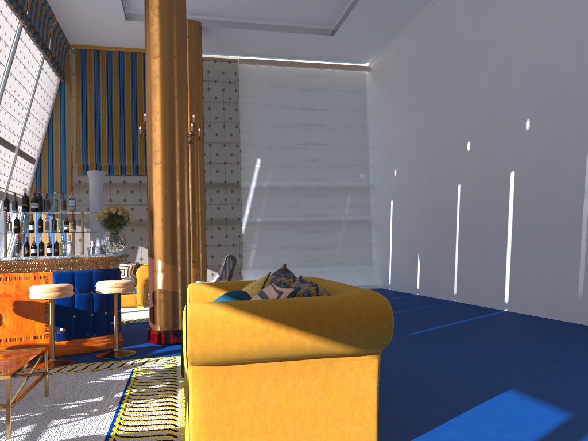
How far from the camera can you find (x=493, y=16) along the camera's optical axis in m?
8.14

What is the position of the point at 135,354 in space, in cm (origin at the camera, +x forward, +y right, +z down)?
(540, -180, 136)

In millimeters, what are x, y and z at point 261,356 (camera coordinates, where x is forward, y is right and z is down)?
(2335, -199, 598)

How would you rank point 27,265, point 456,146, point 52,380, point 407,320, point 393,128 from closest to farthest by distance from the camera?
point 52,380 → point 27,265 → point 407,320 → point 456,146 → point 393,128

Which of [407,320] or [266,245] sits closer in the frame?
[407,320]

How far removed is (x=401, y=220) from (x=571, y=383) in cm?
794

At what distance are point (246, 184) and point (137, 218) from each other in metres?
2.66

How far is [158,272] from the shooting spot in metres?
5.90

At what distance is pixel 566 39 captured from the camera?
664 cm

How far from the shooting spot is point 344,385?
2524 millimetres

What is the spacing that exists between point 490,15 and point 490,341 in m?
5.48

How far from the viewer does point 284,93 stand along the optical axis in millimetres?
12725

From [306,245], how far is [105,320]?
290 inches

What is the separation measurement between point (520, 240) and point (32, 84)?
937 cm

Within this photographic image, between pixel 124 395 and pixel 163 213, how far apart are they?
2.56 meters

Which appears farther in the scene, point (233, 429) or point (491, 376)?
point (491, 376)

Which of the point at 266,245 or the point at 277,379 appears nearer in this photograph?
the point at 277,379

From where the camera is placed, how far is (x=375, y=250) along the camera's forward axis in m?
13.1

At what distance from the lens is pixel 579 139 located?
6.46 m

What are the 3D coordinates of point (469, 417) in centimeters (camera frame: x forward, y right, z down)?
(315, 102, 118)

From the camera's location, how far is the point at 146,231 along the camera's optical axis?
11.9m

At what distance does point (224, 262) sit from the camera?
28.9ft

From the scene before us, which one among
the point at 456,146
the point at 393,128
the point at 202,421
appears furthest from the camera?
the point at 393,128
